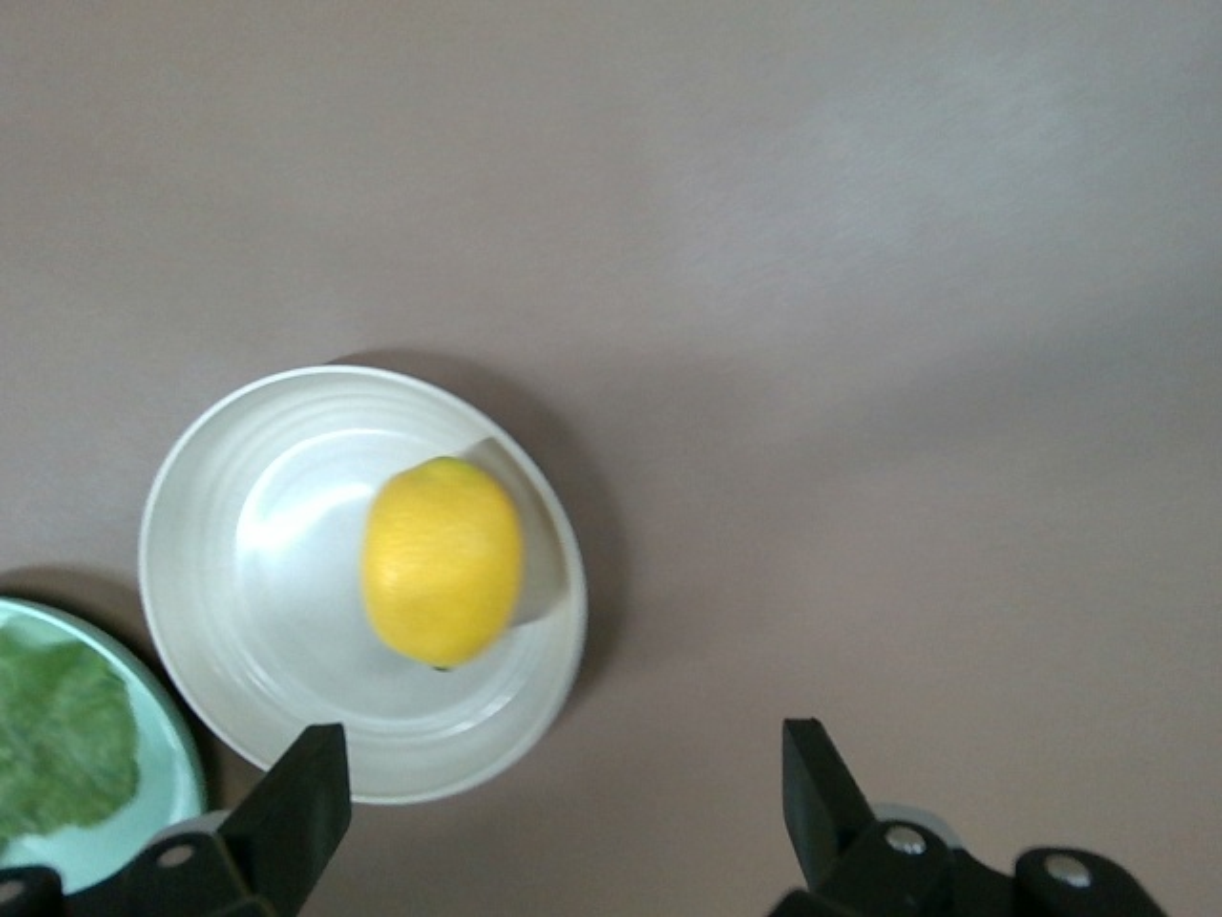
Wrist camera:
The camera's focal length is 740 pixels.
Q: With y growing downward, would a filter keeping objects whose y is greater than the y of the lemon keep the lettuce?
A: Yes
Q: In the camera view, does sliding the lemon away from the lettuce mean moving it left or right?
A: Right
Q: Someone facing the camera is told to glance toward the lettuce. With 12 o'clock straight ahead, should they glance nearer 3 o'clock or 9 o'clock?
A: 3 o'clock
